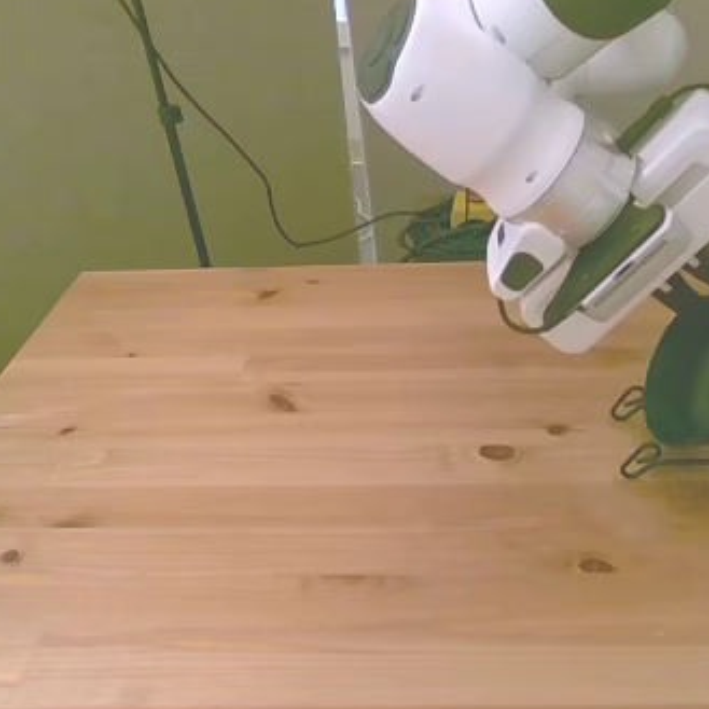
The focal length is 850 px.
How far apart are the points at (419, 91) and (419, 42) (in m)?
0.03
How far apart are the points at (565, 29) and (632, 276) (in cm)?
17.5
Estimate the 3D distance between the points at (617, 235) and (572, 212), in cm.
4.3
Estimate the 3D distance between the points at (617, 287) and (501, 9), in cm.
20.2
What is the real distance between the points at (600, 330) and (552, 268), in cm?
7.8
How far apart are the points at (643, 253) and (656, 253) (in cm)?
0.9
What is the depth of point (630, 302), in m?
0.61
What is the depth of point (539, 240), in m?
0.55
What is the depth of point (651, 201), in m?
0.56
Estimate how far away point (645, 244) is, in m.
0.58
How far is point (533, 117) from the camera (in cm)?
51.1
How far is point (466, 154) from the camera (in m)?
0.51
